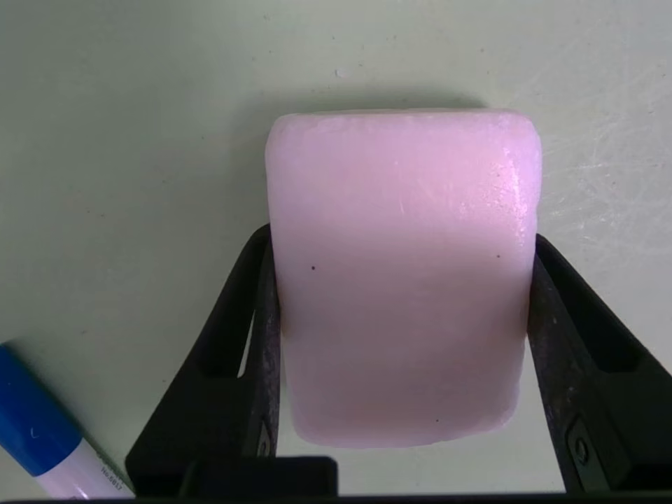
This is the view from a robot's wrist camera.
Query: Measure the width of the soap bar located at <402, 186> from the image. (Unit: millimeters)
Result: ~64 mm
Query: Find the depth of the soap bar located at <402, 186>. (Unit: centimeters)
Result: ~10.3 cm
